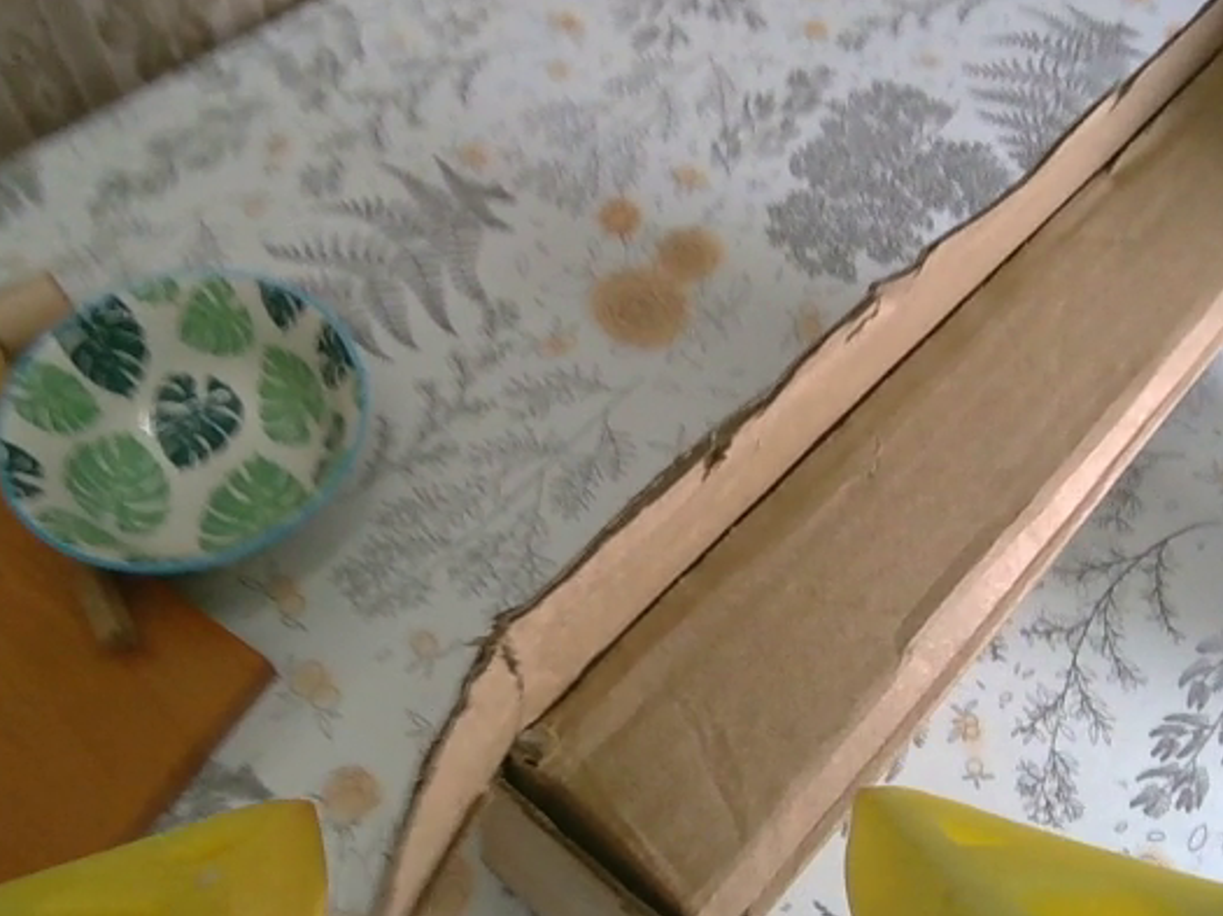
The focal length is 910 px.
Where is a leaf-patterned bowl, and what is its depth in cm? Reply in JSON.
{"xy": [180, 423], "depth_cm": 35.6}
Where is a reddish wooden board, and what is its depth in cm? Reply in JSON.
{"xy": [57, 749], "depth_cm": 29.0}
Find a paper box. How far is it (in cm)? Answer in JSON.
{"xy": [688, 705], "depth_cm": 15.4}
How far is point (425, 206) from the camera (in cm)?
43.2
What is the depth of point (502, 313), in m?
0.405
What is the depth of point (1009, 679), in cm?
33.8
